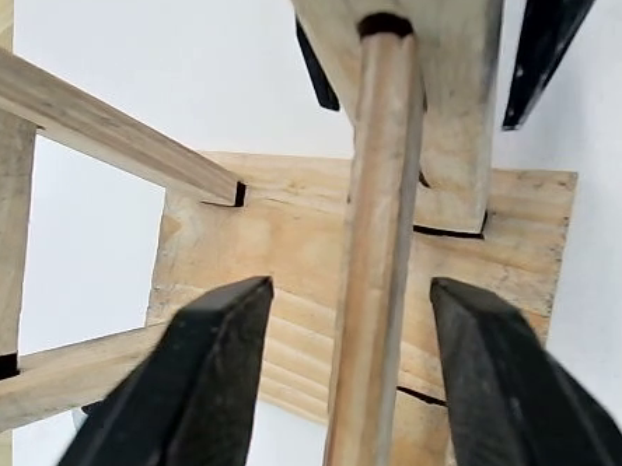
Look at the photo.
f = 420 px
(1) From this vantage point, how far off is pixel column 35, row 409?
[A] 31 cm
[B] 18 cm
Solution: B
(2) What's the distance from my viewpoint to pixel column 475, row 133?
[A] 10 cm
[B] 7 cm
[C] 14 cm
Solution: A
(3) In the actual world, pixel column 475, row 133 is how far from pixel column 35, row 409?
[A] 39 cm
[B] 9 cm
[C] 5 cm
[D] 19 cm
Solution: D
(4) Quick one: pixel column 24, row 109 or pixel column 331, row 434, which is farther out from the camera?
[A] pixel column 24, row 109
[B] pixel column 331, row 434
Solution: A
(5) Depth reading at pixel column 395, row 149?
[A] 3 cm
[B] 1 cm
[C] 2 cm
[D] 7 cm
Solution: D
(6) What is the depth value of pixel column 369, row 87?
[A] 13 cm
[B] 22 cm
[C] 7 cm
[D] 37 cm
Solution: C
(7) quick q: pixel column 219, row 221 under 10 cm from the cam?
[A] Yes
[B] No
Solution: B
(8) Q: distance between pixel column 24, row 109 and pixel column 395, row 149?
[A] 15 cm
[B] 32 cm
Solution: A
